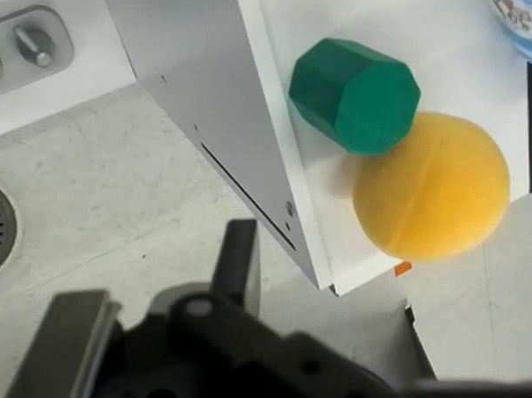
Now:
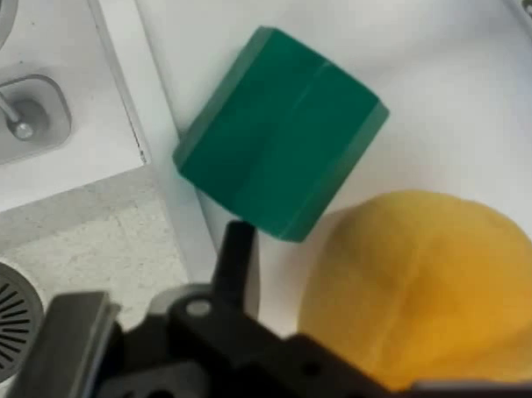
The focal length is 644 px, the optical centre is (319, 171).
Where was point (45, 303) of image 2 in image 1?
[16, 207]
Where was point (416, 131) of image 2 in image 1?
[419, 73]
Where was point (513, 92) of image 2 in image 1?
[477, 44]
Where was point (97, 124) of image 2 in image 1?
[96, 47]
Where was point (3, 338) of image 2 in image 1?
out of view
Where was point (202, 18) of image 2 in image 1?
[297, 14]
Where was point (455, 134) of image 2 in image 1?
[441, 74]
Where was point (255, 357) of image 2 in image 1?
on the gripper
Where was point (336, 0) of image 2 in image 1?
out of view
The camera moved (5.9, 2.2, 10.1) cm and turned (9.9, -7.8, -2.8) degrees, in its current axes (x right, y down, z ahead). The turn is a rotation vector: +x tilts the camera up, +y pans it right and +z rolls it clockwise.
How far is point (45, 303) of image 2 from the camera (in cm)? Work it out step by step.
Same point in image 1: (16, 207)
Lens distortion: small
With the camera's turn undone = (16, 207) rotated by (-9.9, 7.8, 2.8) degrees = (108, 304)
Disparity in x = 108 − 45 = 63 px
Pixels from centre = 108 − 319 = -211 px
Depth = (focal length × move right − pixels from centre × move ahead) / disparity = (644 × 5.9 − (-211) × 10.1) / 63 = (3799.6 − (-2131.1)) / 63 = 5930.7 / 63 = 94.1 cm
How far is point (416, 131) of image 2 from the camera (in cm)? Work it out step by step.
Same point in image 1: (419, 73)
Lens distortion: small
With the camera's turn undone = (419, 73) rotated by (-9.9, 7.8, 2.8) degrees = (512, 191)
Disparity in x = 512 − 416 = 96 px
Pixels from centre = 512 − 319 = 193 px
Depth = (focal length × move right − pixels from centre × move ahead) / disparity = (644 × 5.9 − 193 × 10.1) / 96 = (3799.6 − 1949.3) / 96 = 1850.3 / 96 = 19.3 cm
